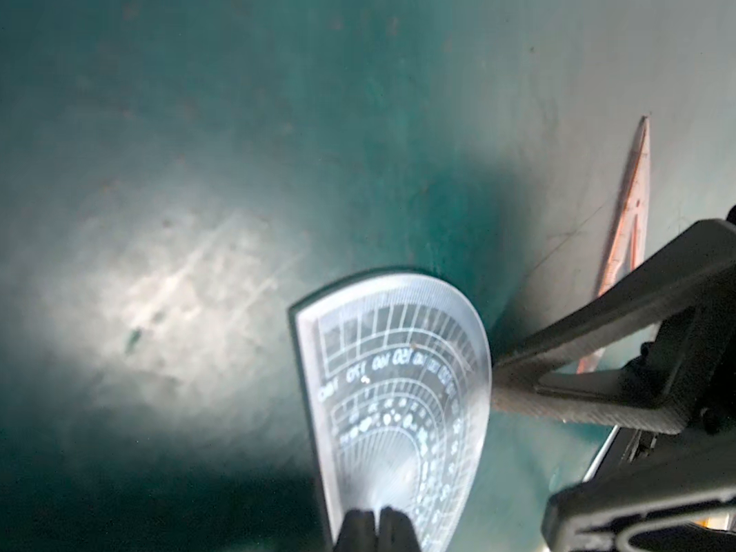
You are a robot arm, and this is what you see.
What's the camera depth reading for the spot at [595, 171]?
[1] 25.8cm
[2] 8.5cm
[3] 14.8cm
[3] 14.8cm
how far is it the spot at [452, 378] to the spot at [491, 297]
2.2cm
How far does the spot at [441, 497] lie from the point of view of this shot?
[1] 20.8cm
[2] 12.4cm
[2] 12.4cm
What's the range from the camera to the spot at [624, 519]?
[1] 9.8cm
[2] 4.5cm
[1] 9.8cm
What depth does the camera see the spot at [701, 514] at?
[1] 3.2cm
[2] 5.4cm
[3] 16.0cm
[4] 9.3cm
[4] 9.3cm
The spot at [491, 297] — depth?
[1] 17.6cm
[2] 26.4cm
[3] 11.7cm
[3] 11.7cm
